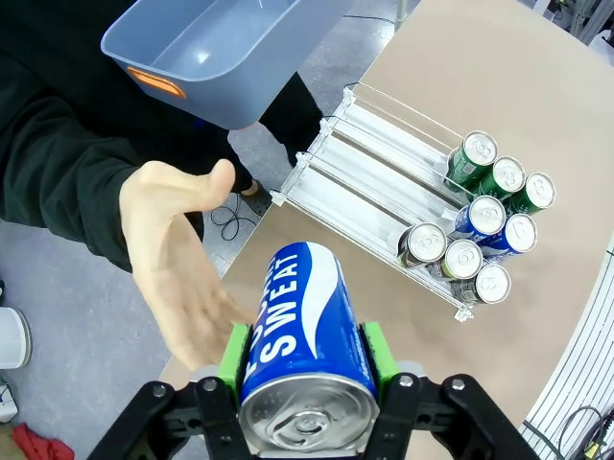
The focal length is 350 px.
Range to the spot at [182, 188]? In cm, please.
19.8 cm
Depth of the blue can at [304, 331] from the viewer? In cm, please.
12.0 cm
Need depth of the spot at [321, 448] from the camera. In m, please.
0.109 m
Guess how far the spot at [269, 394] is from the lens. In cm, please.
10.1 cm
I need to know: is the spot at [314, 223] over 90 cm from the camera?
no
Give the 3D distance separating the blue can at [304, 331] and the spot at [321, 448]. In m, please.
0.045 m
